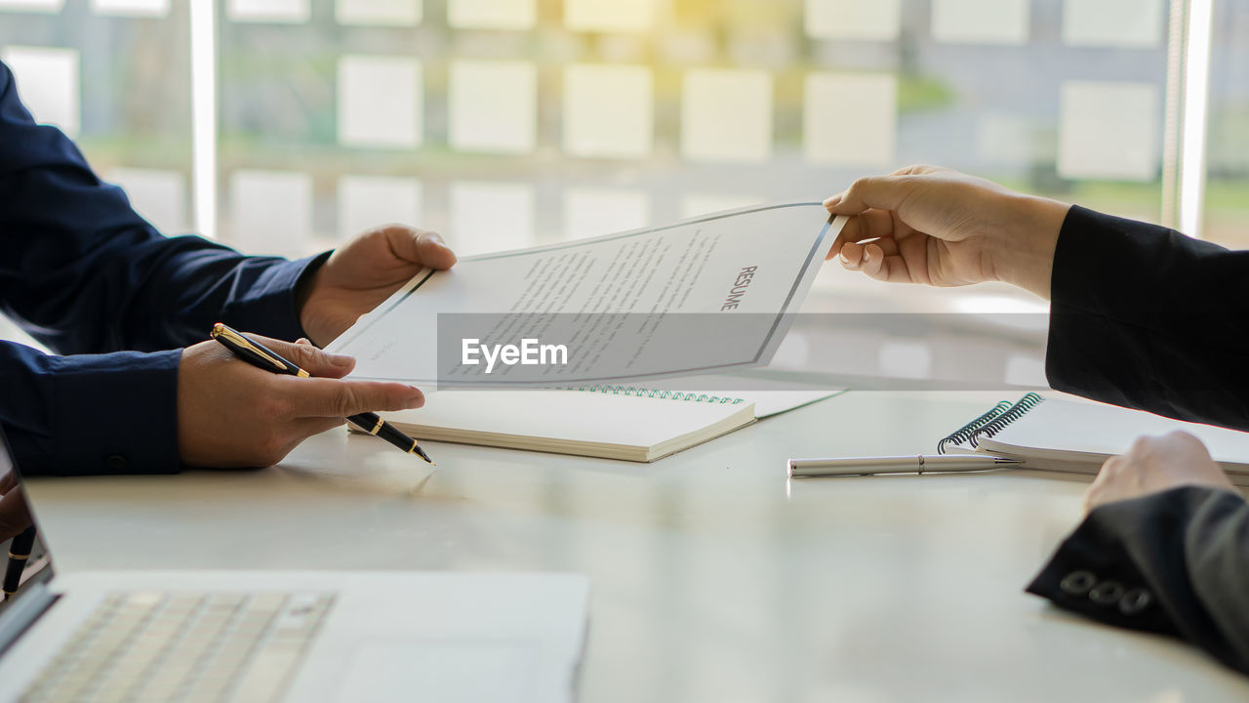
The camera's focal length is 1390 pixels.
(1) How wide is the silver pen @ <893, 464> where the fingers would close on it?
Solution: ~0.8 centimetres
(2) Check the length of the black pen with gold trim @ <288, 368>.
Solution: ~13.8 centimetres
(3) If you measured the white paper page @ <616, 289> with a tape, what would you get along its longest side?
Solution: ~27.9 centimetres
